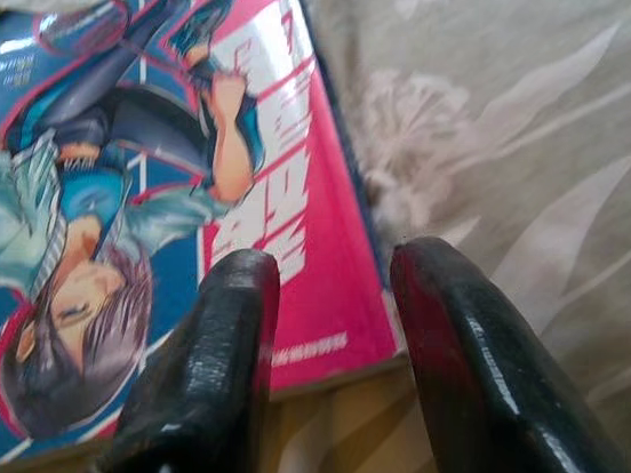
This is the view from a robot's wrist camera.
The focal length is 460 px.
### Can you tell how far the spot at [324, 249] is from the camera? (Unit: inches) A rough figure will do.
It's about 5 inches away.

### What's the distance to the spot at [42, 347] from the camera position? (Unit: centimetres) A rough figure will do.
Around 14 centimetres.

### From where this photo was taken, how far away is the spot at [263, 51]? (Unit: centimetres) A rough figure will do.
Somewhere near 17 centimetres.

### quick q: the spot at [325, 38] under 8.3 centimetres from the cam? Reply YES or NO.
NO

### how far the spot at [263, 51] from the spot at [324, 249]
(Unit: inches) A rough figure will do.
Straight line: 3 inches.

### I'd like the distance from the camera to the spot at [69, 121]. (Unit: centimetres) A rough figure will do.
18 centimetres.

